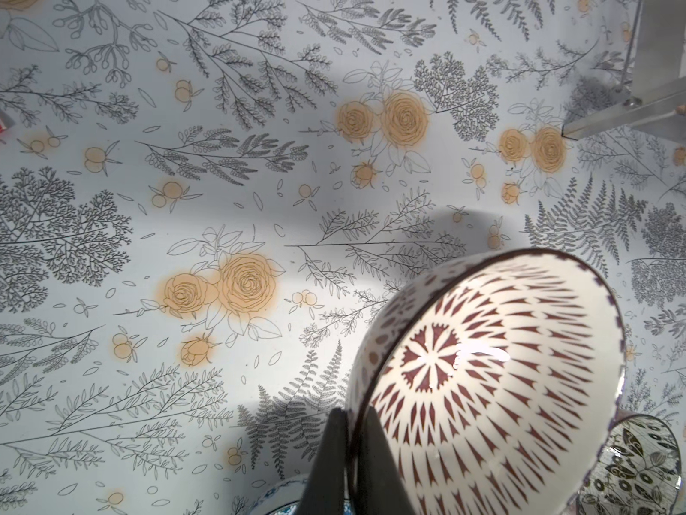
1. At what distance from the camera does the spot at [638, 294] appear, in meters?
0.304 meters.
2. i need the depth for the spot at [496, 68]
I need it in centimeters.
24.9 centimeters.
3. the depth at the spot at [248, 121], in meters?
0.208 meters.
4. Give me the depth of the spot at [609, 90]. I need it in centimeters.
27.8 centimeters.
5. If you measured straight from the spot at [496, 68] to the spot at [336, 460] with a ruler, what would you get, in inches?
11.9 inches.
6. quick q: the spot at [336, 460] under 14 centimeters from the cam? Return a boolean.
True
